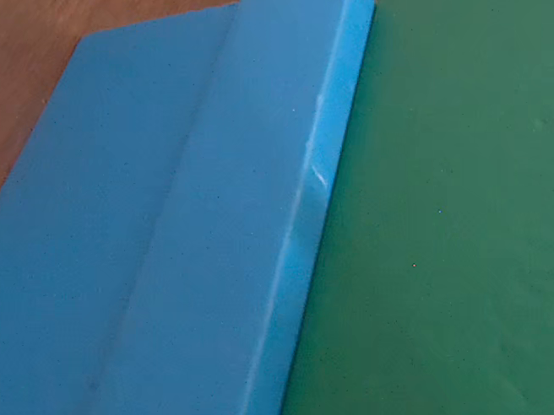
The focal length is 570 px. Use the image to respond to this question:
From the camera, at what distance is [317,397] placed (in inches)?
4.32

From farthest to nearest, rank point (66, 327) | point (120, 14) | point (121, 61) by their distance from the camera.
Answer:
point (120, 14) → point (121, 61) → point (66, 327)

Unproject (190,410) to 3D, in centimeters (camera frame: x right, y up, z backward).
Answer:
(-1.5, -3.5, -11.2)

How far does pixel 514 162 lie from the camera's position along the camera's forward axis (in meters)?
0.118

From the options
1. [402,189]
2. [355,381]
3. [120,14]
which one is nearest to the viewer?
[355,381]

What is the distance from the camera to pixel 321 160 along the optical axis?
138 millimetres

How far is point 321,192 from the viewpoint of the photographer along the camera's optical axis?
0.136 metres

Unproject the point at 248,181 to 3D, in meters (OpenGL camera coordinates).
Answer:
(-0.006, 0.006, -0.140)

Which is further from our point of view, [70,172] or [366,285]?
[70,172]

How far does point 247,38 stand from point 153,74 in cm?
4.2

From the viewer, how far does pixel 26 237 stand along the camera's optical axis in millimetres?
187

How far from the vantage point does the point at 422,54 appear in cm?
14.8

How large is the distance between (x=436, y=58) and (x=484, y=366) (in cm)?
8.1

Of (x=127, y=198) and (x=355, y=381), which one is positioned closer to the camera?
(x=355, y=381)

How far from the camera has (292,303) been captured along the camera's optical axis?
11.9 cm

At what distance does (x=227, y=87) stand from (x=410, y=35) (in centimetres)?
5.3

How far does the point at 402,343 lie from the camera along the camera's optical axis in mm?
107

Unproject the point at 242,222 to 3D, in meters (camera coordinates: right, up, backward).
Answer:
(-0.007, -0.003, -0.133)

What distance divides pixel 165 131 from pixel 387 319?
0.312 ft

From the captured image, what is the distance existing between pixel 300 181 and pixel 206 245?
25 millimetres

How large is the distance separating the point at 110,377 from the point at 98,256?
44mm

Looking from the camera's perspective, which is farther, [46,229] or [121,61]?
[121,61]

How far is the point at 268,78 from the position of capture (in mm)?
156
